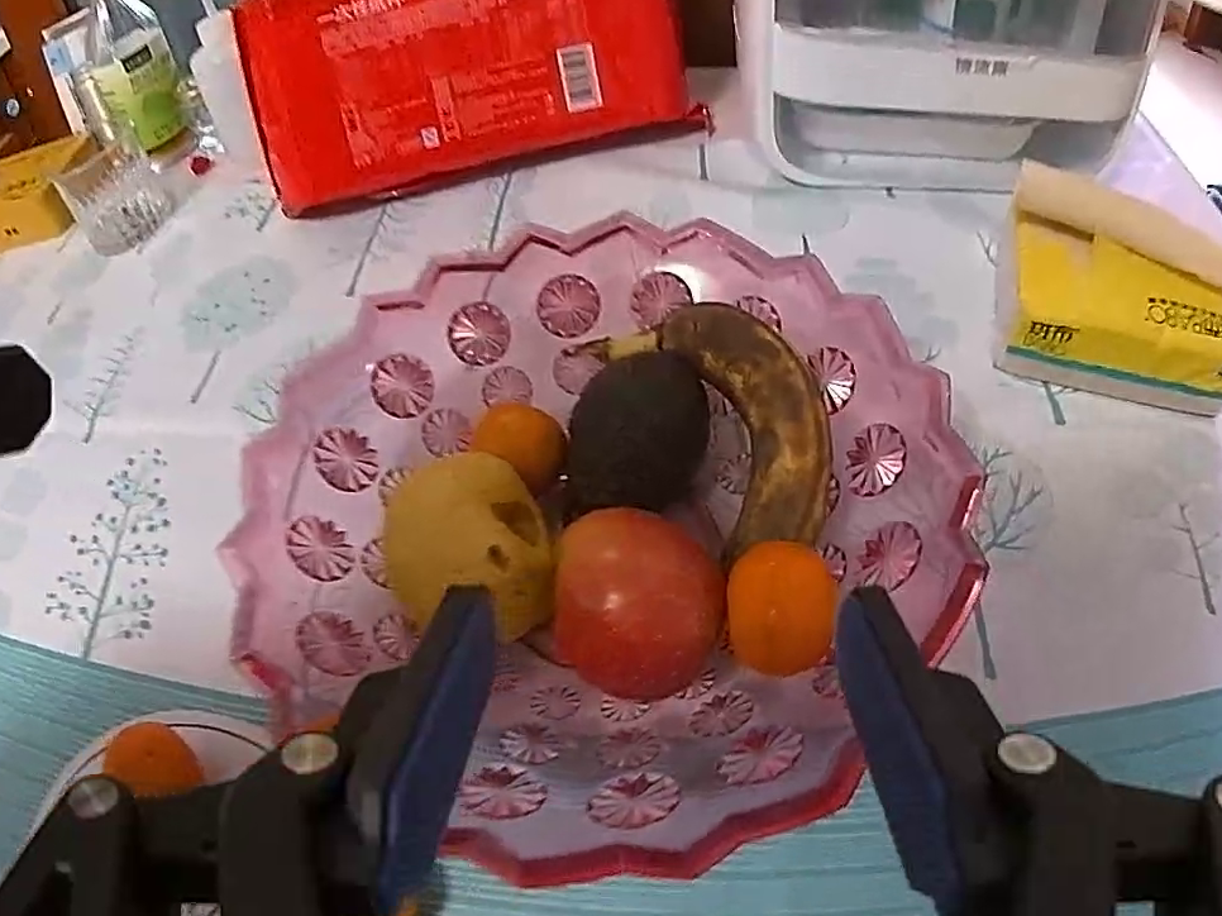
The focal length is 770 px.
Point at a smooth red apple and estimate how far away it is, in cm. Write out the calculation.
Position in the image: (636, 588)
Edge pixels: (632, 699), (645, 511)
Size in the image = sqrt((645 - 632)^2 + (699 - 511)^2) = 188 px
Actual size ≈ 6.4 cm
Distance from the camera = focal length * actual size / size in the image = 770 * 6.4 / 188 = 26.2 cm
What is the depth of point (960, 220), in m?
0.447
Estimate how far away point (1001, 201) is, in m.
0.460
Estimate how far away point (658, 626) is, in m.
0.238
